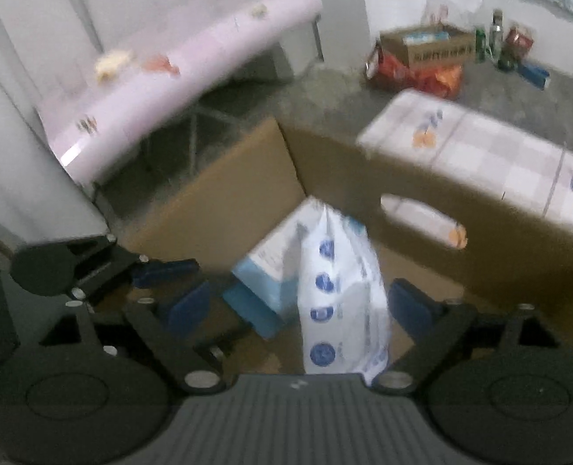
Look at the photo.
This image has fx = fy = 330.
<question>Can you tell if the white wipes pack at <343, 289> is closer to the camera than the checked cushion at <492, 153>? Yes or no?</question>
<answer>yes</answer>
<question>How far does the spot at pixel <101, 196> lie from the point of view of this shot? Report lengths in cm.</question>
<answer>around 121.9 centimeters</answer>
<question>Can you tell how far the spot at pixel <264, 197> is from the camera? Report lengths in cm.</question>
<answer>around 32.1 centimeters</answer>
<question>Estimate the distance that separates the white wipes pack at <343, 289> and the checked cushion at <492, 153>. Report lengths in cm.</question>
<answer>around 26.9 centimeters</answer>
